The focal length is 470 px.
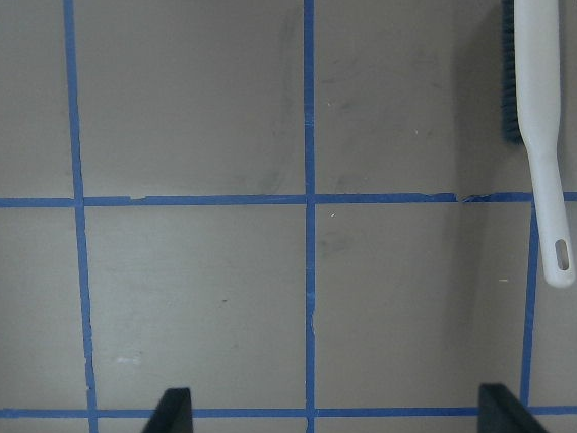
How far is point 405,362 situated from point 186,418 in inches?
16.62

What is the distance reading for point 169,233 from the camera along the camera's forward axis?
0.51 meters

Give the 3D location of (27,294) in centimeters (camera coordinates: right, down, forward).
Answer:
(-28.5, 8.5, 52.0)

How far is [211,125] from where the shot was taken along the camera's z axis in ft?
1.61

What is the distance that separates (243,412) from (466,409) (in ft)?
0.82

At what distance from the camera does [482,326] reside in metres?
0.51

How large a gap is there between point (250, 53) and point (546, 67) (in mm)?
281

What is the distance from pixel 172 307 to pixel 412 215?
27.9 cm

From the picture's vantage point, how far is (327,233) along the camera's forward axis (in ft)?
1.64

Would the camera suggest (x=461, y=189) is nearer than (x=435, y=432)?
Yes

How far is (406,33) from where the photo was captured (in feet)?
1.55

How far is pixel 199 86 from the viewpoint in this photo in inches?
19.18

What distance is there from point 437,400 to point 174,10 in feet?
1.65

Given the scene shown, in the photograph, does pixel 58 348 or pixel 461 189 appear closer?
pixel 461 189

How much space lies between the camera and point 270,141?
49.1 centimetres

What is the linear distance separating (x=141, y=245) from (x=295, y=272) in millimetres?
168

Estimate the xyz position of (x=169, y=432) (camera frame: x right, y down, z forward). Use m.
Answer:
(-0.030, 0.055, 0.120)

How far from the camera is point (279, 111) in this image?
0.49 m

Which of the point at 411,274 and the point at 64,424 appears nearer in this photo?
the point at 411,274

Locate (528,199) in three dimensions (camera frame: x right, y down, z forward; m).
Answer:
(0.254, -0.018, 0.489)

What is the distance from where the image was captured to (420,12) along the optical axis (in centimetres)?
47.1
